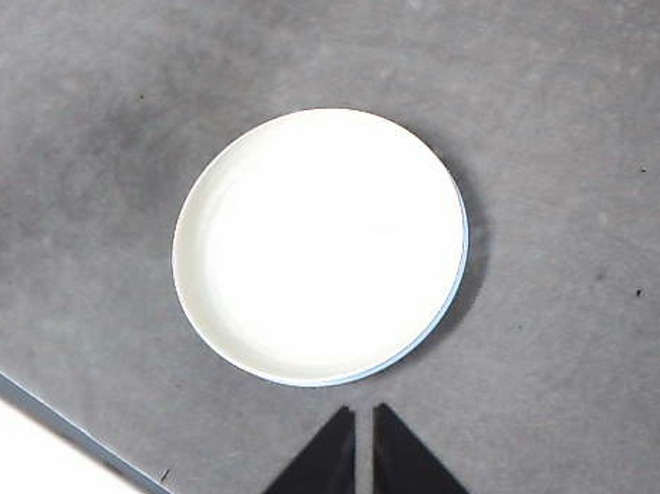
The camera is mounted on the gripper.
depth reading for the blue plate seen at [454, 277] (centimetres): 42
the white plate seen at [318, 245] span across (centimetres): 20
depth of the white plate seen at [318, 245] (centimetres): 47
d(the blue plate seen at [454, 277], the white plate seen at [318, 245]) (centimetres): 11
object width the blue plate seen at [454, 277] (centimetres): 20
